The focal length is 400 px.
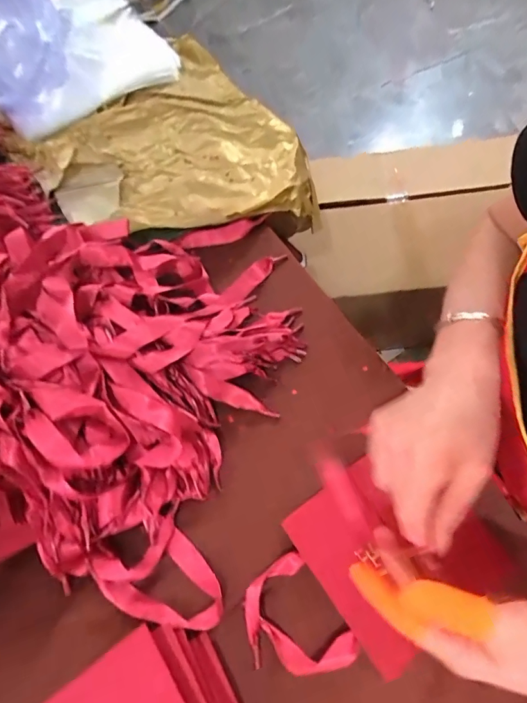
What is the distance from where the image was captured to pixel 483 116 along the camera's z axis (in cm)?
144.1

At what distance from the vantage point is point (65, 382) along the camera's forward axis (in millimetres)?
372

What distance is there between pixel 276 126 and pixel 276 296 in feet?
0.908

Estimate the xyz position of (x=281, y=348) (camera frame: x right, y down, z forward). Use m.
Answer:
(0.020, 0.001, 0.419)

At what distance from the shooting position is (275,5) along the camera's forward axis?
1.815 meters

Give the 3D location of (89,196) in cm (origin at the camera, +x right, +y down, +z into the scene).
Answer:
(-21.9, -19.2, 55.9)

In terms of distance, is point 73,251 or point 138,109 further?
point 138,109

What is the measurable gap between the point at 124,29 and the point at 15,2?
0.474 feet

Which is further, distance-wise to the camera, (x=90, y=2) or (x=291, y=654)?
(x=90, y=2)

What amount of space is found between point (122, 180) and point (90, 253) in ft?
0.598

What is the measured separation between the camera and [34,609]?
13.44 inches

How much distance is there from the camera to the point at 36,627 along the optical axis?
33.5cm

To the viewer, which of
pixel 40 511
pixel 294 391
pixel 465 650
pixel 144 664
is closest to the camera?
pixel 465 650

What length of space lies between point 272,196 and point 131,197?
0.606ft

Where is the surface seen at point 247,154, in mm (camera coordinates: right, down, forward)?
(-18, -260, 578)

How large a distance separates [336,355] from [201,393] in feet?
0.470

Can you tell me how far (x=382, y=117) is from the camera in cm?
141.9

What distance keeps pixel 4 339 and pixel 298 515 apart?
31.0 centimetres

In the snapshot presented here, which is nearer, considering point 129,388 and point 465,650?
point 465,650

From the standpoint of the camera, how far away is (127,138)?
2.001 ft

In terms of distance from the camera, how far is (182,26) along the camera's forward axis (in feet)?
6.392

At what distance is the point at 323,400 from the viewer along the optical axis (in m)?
0.397

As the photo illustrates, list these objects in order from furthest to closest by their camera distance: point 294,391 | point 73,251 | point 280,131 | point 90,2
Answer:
point 90,2 → point 280,131 → point 73,251 → point 294,391
